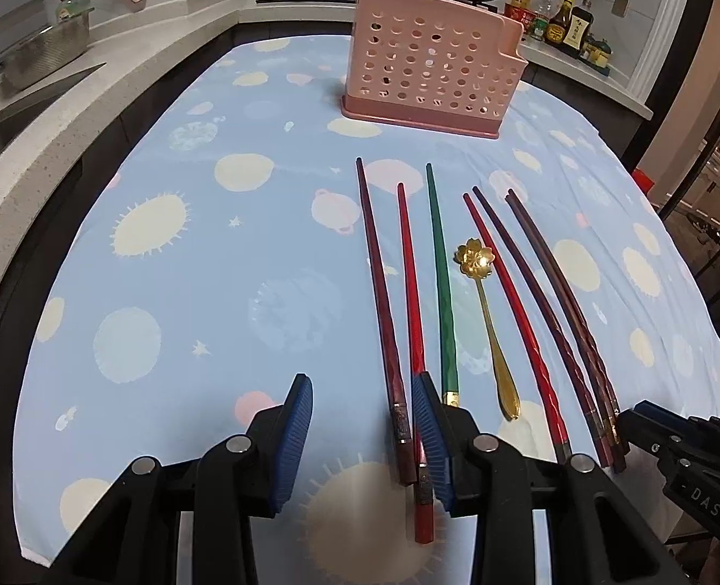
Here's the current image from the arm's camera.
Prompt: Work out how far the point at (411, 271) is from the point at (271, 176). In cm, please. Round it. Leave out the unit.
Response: 13

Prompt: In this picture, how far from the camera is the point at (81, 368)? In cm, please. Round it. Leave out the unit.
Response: 14

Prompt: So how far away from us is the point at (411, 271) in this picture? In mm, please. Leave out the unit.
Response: 202

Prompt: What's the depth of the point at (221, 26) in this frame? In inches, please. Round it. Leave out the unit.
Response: 19

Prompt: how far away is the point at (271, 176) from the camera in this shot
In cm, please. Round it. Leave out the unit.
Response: 24

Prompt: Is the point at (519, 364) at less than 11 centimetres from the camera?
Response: No

